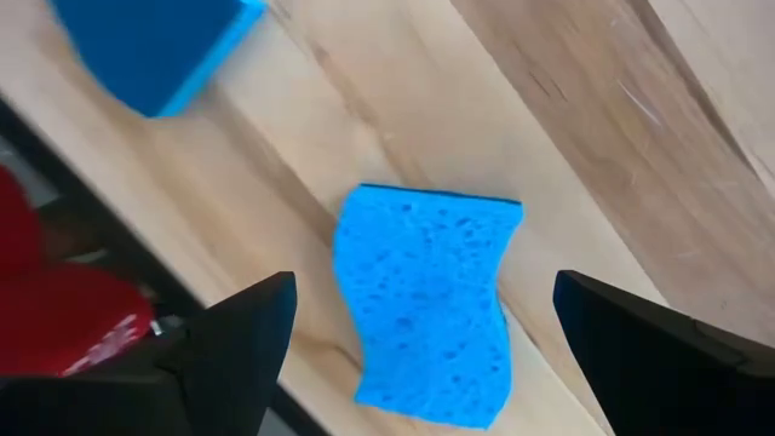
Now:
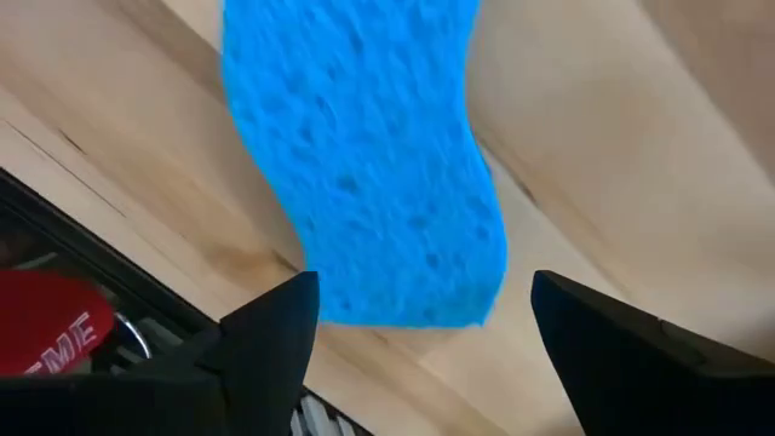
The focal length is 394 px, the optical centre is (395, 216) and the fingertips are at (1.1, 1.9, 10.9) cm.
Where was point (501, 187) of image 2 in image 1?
[514, 332]
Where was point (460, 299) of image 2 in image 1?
[472, 408]
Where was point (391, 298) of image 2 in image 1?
[422, 398]
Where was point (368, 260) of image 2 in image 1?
[408, 370]
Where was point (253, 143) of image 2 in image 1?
[344, 284]
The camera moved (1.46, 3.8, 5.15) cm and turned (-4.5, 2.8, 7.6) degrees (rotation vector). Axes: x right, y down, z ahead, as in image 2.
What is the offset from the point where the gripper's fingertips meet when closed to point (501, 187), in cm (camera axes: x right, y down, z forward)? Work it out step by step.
Match in image 1: (514, 332)
Lens distortion: small
Corrected for the turn = (514, 332) rotated by (4.5, -2.8, -7.6) degrees = (503, 283)
Disparity in y = 283 - 187 = 96 px
Pixels from centre = 283 - 216 = 67 px
Depth = (focal length * move down - pixels from centre * move ahead) / disparity = (394 * 3.8 - 67 * 5.15) / 96 = (1497.2 - 345.05) / 96 = 1152.15 / 96 = 12.0 cm
Right of the camera = (x - centre x) * depth / focal length = (501 - 395) * 12.0 / 394 = 3.2 cm
Down from the camera = (y - centre y) * depth / focal length = (187 - 216) * 12.0 / 394 = -0.9 cm
From the fingertips = (right, down, depth) - fingertips = (3.2, -0.9, 12.0) - (1.1, 1.9, 10.9) = (2.1, -2.8, 1.1) cm
Would the fingertips close on that exact spot? no
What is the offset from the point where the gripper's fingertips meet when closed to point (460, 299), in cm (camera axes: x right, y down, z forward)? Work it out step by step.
Match in image 1: (472, 408)
Lens distortion: small
Corrected for the turn = (472, 408) rotated by (4.5, -2.8, -7.6) degrees = (472, 360)
Disparity in y = 360 - 299 = 61 px
Pixels from centre = 360 - 216 = 144 px
Depth = (focal length * move down - pixels from centre * move ahead) / disparity = (394 * 3.8 - 144 * 5.15) / 61 = (1497.2 - 741.6) / 61 = 755.6 / 61 = 12.4 cm
Right of the camera = (x - centre x) * depth / focal length = (460 - 395) * 12.4 / 394 = 2.0 cm
Down from the camera = (y - centre y) * depth / focal length = (299 - 216) * 12.4 / 394 = 2.6 cm
From the fingertips = (right, down, depth) - fingertips = (2.0, 2.6, 12.4) - (1.1, 1.9, 10.9) = (0.9, 0.7, 1.5) cm
Would the fingertips close on that exact spot? maybe
